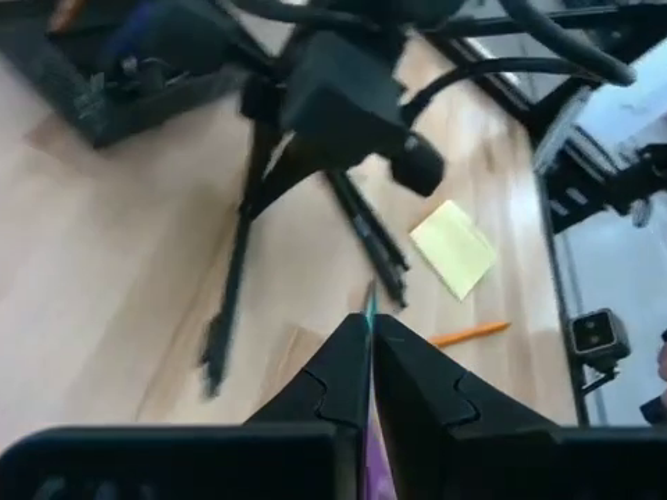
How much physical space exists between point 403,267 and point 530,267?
179mm

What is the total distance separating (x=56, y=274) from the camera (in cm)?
19.6

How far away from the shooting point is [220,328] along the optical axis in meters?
0.23

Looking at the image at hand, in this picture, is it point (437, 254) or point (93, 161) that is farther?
point (437, 254)

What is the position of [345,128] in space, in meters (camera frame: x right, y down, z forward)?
(0.005, -0.056, 0.207)

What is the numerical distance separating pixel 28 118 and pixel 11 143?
17mm

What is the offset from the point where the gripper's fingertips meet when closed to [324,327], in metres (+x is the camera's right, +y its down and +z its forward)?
(-0.015, 0.026, 0.160)

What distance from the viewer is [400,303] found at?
314mm

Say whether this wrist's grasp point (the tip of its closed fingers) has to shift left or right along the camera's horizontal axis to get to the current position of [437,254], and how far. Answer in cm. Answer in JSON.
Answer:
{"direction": "right", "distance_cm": 7.3}

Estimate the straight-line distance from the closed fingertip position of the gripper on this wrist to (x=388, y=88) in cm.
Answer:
13.7

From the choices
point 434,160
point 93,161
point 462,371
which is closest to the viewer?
point 462,371

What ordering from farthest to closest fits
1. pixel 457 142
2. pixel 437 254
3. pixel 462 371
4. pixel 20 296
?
pixel 457 142, pixel 437 254, pixel 20 296, pixel 462 371

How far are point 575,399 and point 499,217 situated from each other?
0.587 feet

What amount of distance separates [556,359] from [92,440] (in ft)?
1.43

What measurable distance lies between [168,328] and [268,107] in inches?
5.24

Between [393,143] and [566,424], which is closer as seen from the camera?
[393,143]

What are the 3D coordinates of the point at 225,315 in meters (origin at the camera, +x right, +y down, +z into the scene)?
(-0.056, 0.035, 0.235)

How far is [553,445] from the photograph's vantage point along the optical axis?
3.5cm

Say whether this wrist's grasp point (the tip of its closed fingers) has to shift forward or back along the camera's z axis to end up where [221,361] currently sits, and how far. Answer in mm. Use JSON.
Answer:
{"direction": "forward", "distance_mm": 114}

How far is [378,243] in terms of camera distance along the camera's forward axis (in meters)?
0.32

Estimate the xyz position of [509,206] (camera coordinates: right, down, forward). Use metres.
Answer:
(0.182, -0.045, 0.466)

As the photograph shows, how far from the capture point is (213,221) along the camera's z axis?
25.3 cm

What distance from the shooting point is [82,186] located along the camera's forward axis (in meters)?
0.22

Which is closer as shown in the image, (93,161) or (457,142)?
(93,161)

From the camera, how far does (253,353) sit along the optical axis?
236mm

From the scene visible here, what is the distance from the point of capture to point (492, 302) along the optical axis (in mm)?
379
